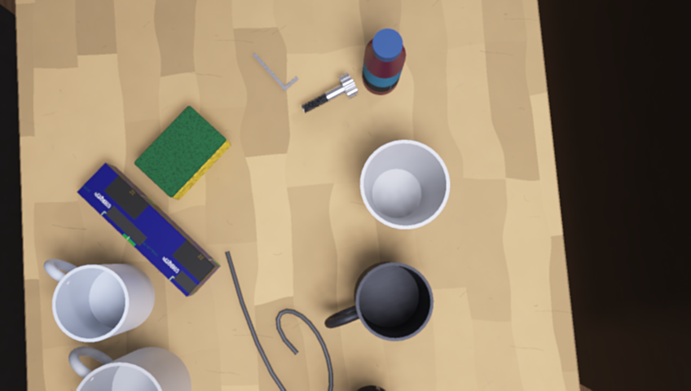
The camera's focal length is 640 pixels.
<question>distance the box at [148, 229] and the mug at [389, 302]
I need it in cm. Tell me briefly.</question>
<answer>Estimated: 28 cm.</answer>
<question>Guess how far the hex key at [274, 75] is from the lens. I need it in cm. Answer in a sentence.</question>
<answer>The depth is 75 cm.</answer>
<question>Does the mug at [389, 302] fall at a range of less than 90 cm from the camera?</question>
<answer>Yes.</answer>
